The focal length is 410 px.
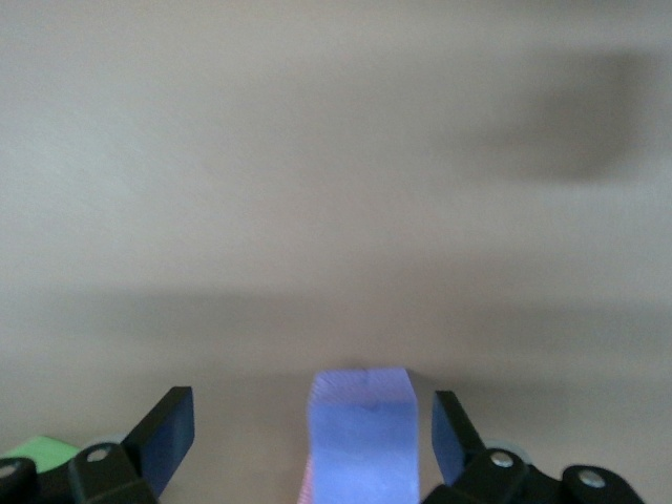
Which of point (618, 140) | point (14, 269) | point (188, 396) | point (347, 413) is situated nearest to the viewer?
point (188, 396)

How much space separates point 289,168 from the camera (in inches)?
10.54

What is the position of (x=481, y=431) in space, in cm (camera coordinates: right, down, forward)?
(9.5, 11.7, 27.1)

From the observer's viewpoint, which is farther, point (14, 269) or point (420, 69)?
point (14, 269)

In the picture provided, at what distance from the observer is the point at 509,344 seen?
0.267 m

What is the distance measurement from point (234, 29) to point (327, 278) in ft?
0.571

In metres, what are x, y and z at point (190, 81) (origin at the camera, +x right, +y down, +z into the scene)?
(-0.098, -0.116, 0.268)

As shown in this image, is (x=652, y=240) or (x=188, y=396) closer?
(x=188, y=396)

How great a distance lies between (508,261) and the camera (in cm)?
26.4

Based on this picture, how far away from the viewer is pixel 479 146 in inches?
10.25

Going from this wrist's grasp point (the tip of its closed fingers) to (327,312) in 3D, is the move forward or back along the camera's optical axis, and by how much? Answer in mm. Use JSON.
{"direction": "forward", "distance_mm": 108}

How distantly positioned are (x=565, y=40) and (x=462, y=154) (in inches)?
3.74

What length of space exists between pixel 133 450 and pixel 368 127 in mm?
218

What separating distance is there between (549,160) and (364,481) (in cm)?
22.5

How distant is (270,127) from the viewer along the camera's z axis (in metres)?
0.267

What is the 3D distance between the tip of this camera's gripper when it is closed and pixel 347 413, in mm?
65

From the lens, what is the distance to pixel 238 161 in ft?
0.883

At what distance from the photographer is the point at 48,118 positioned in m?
0.274

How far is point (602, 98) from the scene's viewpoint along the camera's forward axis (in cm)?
25.5

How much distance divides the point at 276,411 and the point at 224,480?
64mm

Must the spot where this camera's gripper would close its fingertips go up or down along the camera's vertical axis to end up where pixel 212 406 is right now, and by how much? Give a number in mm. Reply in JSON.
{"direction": "down", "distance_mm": 42}

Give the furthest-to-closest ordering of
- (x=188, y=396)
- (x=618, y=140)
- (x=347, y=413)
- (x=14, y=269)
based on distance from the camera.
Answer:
1. (x=14, y=269)
2. (x=618, y=140)
3. (x=347, y=413)
4. (x=188, y=396)

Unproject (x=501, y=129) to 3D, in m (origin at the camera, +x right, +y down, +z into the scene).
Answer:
(0.104, -0.081, 0.259)

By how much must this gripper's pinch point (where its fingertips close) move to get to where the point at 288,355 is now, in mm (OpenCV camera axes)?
(-24, 5, 111)

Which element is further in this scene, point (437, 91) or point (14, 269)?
point (14, 269)

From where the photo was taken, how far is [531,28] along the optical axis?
10.02 inches

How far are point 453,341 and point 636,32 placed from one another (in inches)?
8.87
